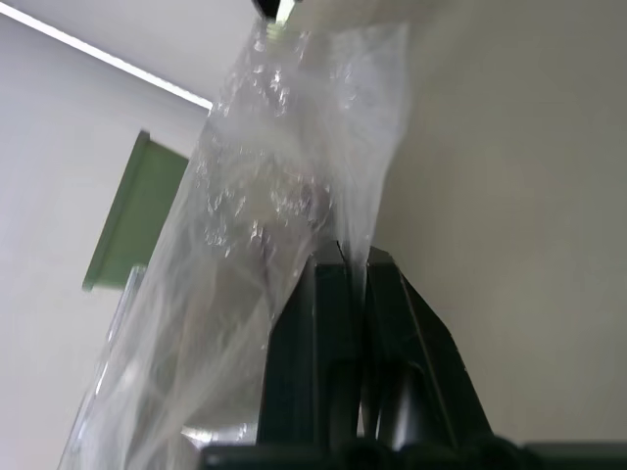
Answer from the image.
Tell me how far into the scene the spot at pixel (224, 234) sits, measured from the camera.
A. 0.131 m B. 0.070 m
A. 0.131 m
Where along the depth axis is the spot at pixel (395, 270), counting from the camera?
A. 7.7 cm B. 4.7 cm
A. 7.7 cm
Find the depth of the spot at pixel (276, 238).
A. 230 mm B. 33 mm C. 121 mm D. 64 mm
C. 121 mm
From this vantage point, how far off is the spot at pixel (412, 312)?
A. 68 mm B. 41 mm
A. 68 mm
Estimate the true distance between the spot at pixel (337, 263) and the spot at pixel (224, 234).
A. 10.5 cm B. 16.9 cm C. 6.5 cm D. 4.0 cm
C. 6.5 cm
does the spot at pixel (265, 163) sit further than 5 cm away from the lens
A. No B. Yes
B. Yes
